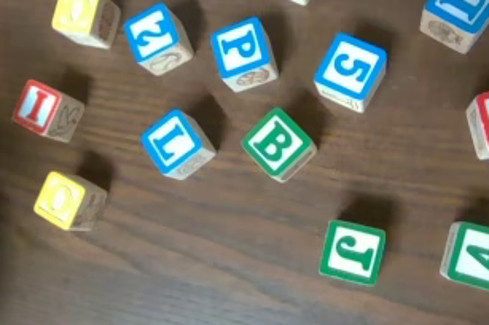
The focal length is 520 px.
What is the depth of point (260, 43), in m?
0.29
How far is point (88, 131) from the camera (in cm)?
36.2
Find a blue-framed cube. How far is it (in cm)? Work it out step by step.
Pixel: (352, 69)
Edge pixels: (336, 102), (365, 44)
Span in pixels = sqrt((365 - 336)**2 + (102 - 44)**2) = 65 px
Physical span ~ 3.4 cm
Distance from the camera = focal length * physical span / span in pixels = 520 * 3.4 / 65 = 27.2 cm
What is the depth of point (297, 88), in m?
0.32
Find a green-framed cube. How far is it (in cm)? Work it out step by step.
Pixel: (357, 241)
Edge pixels: (323, 246), (381, 259)
Span in pixels = sqrt((381 - 323)**2 + (259 - 246)**2) = 59 px
Physical span ~ 3.0 cm
Distance from the camera = focal length * physical span / span in pixels = 520 * 3.0 / 59 = 26.4 cm
